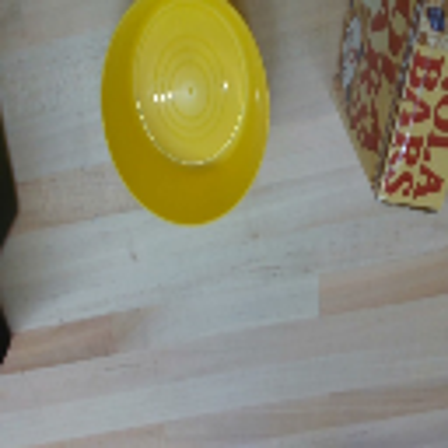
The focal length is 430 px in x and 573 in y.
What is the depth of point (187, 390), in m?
0.44
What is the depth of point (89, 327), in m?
0.41
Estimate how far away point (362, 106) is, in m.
0.27
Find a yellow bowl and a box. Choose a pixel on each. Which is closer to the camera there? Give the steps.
Yellow bowl: pixel (187, 96), depth ≈ 33.4 cm
Box: pixel (390, 82), depth ≈ 23.4 cm
Depths: 23.4 < 33.4
Closer to the camera: box
